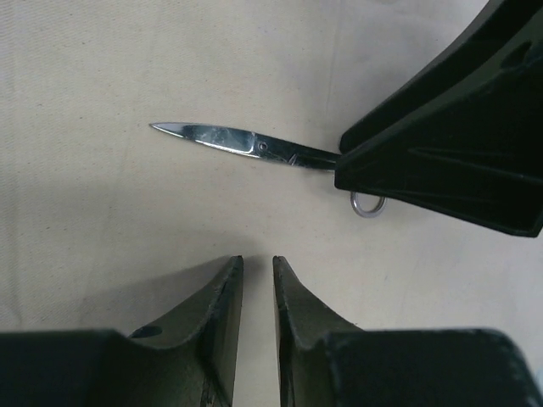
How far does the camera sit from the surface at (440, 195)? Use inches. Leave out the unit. 5.4
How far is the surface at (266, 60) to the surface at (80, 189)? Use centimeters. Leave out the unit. 9.6
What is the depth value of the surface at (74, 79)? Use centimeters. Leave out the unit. 11.4
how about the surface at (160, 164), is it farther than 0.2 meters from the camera no
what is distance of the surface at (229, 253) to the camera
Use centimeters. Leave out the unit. 14.8
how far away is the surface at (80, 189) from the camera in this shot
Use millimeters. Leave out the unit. 117
